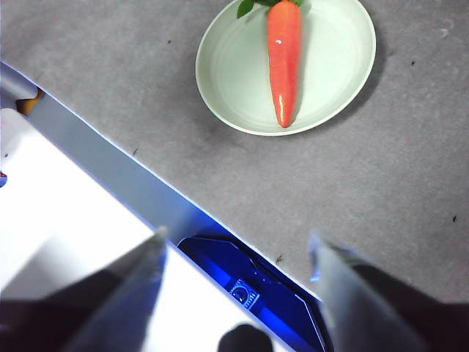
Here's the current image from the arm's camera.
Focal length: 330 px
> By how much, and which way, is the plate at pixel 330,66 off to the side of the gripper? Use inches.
Roughly 3.9 in to the right for the plate at pixel 330,66.
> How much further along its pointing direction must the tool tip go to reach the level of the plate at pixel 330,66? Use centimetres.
The plate at pixel 330,66 is 27.1 cm ahead.
